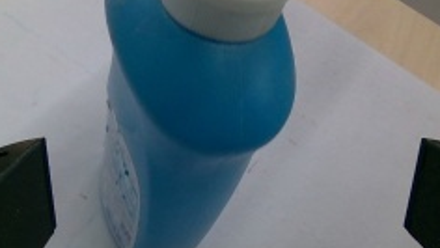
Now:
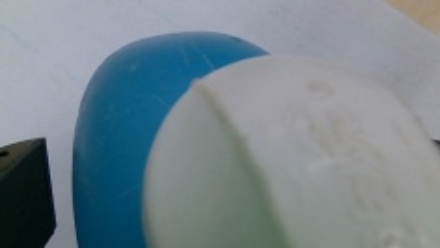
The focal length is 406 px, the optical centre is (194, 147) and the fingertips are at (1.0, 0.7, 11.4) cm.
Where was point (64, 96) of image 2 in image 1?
[61, 70]
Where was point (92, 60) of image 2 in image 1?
[86, 46]
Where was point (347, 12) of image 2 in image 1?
[295, 22]
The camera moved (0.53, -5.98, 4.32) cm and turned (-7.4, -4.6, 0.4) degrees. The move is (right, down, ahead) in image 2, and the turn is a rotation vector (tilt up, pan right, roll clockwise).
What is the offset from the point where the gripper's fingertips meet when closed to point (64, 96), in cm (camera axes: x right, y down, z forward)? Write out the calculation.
Match in image 1: (61, 70)
Lens distortion: small
With the camera's turn undone = (61, 70) rotated by (7.4, 4.6, -0.4) degrees = (92, 17)
Shift in y = 17 - 96 = -79 px
Pixels from centre = 17 - 147 = -130 px
Depth = (focal length · move down - pixels from centre · move ahead) / shift = (406 · (-5.98) - (-130) · 4.32) / (-79) = (-2427.88 - (-561.6)) / (-79) = -1866.28 / (-79) = 23.6 cm
Right of the camera = (x - centre x) · depth / focal length = (64 - 194) · 23.6 / 406 = -7.6 cm
Down from the camera = (y - centre y) · depth / focal length = (96 - 147) · 23.6 / 406 = -3.0 cm
From the fingertips = (right, down, depth) - fingertips = (-7.6, -3.0, 23.6) - (1.0, 0.7, 11.4) = (-8.6, -3.7, 12.2) cm
Would closing now pinch that exact spot? no
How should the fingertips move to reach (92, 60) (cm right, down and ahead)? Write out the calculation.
Match in image 1: (86, 46)
Lens distortion: small
With the camera's turn undone = (86, 46) rotated by (7.4, 4.6, -0.4) degrees = (116, -9)
Shift in y = -9 - 60 = -69 px
Pixels from centre = -9 - 147 = -156 px
Depth = (focal length · move down - pixels from centre · move ahead) / shift = (406 · (-5.98) - (-156) · 4.32) / (-69) = (-2427.88 - (-673.92)) / (-69) = -1753.96 / (-69) = 25.4 cm
Right of the camera = (x - centre x) · depth / focal length = (92 - 194) · 25.4 / 406 = -6.4 cm
Down from the camera = (y - centre y) · depth / focal length = (60 - 147) · 25.4 / 406 = -5.4 cm
From the fingertips = (right, down, depth) - fingertips = (-6.4, -5.4, 25.4) - (1.0, 0.7, 11.4) = (-7.4, -6.1, 14.0) cm
Would closing now pinch that exact spot? no
